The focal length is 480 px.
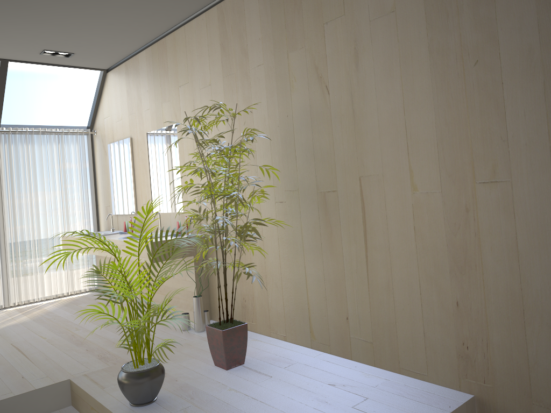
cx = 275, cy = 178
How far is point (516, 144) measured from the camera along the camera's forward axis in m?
2.22

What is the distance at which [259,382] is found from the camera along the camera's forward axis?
2.82 meters

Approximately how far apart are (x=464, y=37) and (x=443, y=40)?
112 mm

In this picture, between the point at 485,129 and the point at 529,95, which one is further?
the point at 485,129

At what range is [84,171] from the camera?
20.1ft

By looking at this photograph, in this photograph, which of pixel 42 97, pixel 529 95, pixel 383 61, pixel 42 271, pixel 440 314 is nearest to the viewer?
pixel 529 95

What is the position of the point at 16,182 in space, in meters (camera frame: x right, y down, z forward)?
(-3.06, 0.05, 5.62)

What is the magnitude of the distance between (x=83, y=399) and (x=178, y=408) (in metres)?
0.77

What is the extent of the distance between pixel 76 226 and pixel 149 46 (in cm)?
252

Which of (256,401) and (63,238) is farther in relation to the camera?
(63,238)

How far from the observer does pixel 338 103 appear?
304cm

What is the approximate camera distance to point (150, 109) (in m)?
5.01

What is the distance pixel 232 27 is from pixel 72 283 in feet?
12.9

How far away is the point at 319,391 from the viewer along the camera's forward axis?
2632 millimetres

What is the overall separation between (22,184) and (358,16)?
181 inches

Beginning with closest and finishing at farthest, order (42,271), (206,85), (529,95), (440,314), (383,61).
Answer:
(529,95)
(440,314)
(383,61)
(206,85)
(42,271)

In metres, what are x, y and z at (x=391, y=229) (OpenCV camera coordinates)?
(0.68, 0.30, 2.77)

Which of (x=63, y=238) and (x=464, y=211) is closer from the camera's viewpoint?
(x=464, y=211)

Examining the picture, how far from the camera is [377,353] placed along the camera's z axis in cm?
289

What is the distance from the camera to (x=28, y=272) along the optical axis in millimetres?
5640

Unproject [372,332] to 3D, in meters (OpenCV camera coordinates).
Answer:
(0.59, 0.95, 2.92)

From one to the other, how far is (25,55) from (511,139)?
4.81 metres

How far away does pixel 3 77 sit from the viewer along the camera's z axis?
5238 millimetres
